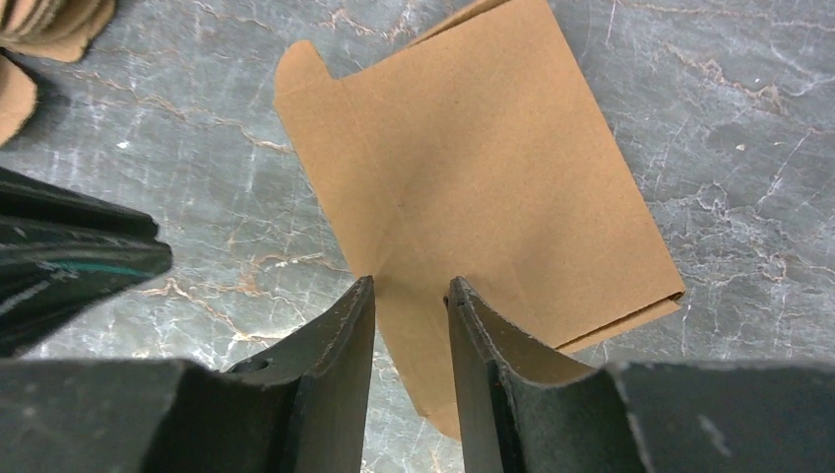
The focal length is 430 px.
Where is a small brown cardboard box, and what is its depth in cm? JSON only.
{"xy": [456, 148], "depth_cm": 15.6}
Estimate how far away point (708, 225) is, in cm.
17.0
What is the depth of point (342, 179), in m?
0.154
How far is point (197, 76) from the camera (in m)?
0.218
